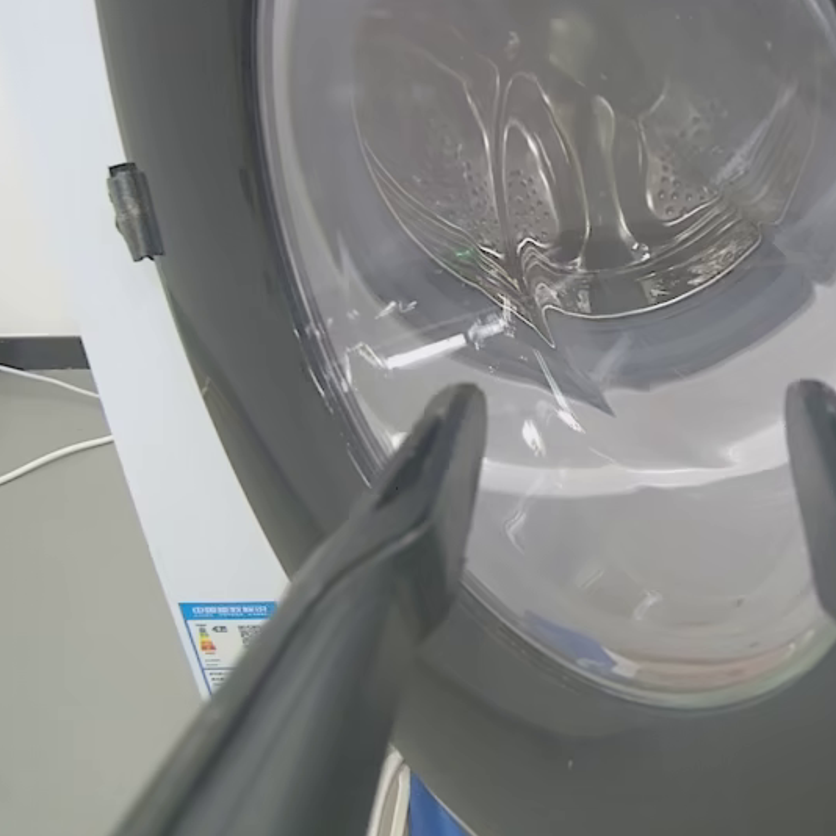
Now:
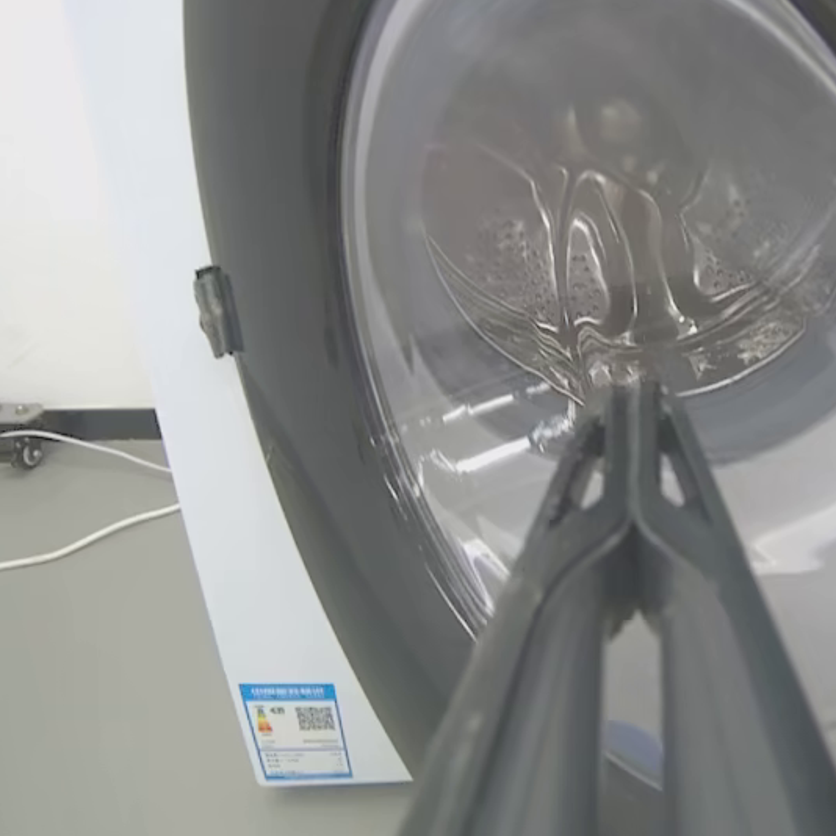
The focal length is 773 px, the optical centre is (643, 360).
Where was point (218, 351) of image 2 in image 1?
[137, 254]
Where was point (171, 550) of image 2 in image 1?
[106, 478]
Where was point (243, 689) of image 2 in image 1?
[183, 608]
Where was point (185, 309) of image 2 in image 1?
[102, 211]
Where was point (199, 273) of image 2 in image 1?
[113, 169]
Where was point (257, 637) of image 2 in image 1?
[196, 558]
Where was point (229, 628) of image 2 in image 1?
[166, 549]
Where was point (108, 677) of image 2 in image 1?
[49, 604]
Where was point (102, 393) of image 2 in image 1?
[33, 320]
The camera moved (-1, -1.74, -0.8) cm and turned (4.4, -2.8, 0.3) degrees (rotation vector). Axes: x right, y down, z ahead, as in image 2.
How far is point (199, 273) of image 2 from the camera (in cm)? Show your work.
Match in image 1: (113, 169)
Lens distortion: small
Without the rotation = (113, 169) rotated by (-4.4, 2.8, -0.3) degrees = (173, 238)
Disparity in y = 238 - 273 = -35 px
Pixels from centre = 238 - 360 = -122 px
Depth = (focal length * move down - pixels from centre * move ahead) / disparity = (773 * (-1.74) - (-122) * (-0.8)) / (-35) = (-1345.02 - 97.6) / (-35) = -1442.62 / (-35) = 41.2 cm
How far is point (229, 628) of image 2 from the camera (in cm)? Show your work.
Match in image 1: (166, 549)
Lens distortion: small
Without the rotation = (166, 549) rotated by (-4.4, 2.8, -0.3) degrees = (208, 609)
Disparity in x = 208 - 229 = -21 px
Pixels from centre = 208 - 643 = -435 px
Depth = (focal length * move right - pixels from centre * move ahead) / disparity = (773 * (-1) - (-435) * (-0.8)) / (-21) = (-773 - 348) / (-21) = -1121 / (-21) = 53.4 cm
